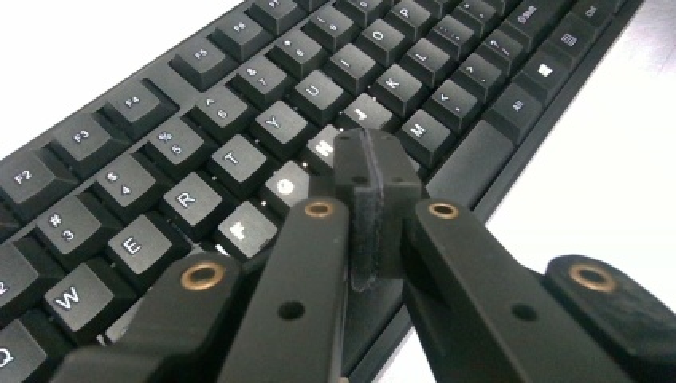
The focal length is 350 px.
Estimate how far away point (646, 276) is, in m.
0.127
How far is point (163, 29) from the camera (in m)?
0.157
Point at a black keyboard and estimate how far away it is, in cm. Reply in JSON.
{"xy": [179, 163], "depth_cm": 10.8}
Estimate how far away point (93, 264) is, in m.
0.095
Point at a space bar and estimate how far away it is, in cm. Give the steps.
Location: (461, 181)
Endpoints: (453, 153), (489, 182)
Size in pixels = sqrt((489 - 453)**2 + (182 - 153)**2) = 46 px
Physical size ~ 1.6 cm
Depth = focal length * physical size / size in pixels = 350 * 1.6 / 46 = 12.2 cm
